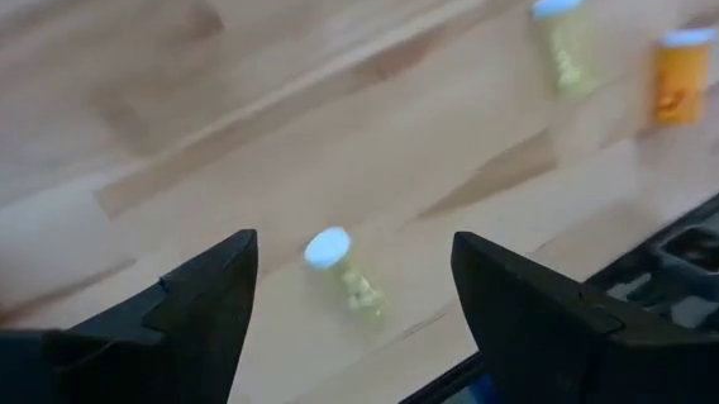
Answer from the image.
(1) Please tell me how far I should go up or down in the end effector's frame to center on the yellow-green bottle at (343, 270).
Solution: down by 3.4 inches
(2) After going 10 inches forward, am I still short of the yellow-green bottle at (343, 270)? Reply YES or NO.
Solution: NO
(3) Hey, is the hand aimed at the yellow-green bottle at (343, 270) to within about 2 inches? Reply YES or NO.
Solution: NO
